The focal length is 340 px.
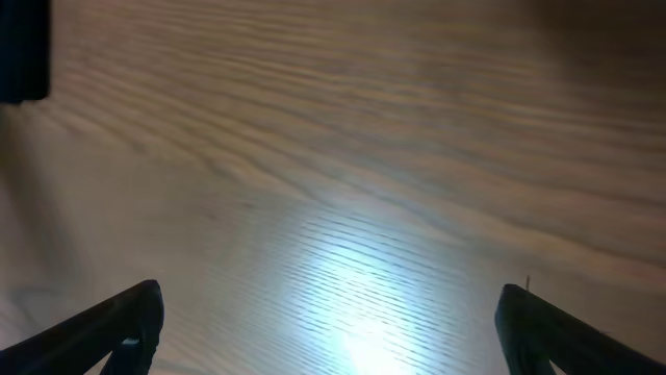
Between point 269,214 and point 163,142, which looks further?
point 163,142

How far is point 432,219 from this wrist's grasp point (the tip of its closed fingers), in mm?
137

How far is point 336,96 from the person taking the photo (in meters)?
0.226

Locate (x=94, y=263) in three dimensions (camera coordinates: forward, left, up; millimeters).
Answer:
(343, 242, -79)

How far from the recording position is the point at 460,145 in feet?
0.664

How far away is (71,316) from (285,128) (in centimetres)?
33.8

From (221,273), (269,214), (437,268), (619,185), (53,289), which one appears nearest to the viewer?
(619,185)

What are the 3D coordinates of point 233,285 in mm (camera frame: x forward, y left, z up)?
(279, 80, -83)

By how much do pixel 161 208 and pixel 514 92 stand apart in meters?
0.285

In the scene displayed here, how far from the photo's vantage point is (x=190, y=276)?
296mm

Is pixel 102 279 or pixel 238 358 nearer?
pixel 238 358

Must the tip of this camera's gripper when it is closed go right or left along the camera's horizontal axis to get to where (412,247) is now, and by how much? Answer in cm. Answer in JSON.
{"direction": "right", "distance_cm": 5.4}

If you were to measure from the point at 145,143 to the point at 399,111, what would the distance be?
0.221m

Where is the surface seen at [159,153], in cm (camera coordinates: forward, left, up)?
(29.0, 14.7, 2.8)

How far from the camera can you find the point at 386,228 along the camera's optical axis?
226 millimetres

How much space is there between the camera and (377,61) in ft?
0.700

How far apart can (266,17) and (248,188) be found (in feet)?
0.408

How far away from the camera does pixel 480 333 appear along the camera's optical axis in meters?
0.213

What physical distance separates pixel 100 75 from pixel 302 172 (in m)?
0.217

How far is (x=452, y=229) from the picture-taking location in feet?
0.691

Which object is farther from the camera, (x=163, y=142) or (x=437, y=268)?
(x=163, y=142)

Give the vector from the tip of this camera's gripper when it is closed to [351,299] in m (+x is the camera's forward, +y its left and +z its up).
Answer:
(0.147, -0.015, -0.047)

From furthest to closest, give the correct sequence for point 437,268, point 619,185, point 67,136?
point 67,136 > point 437,268 > point 619,185

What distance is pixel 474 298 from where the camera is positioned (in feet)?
0.693

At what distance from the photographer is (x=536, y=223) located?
0.193 metres

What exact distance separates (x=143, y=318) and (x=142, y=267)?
26.8cm

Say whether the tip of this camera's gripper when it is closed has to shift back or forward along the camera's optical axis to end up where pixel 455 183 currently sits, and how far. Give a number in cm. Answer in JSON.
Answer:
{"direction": "forward", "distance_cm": 11.2}
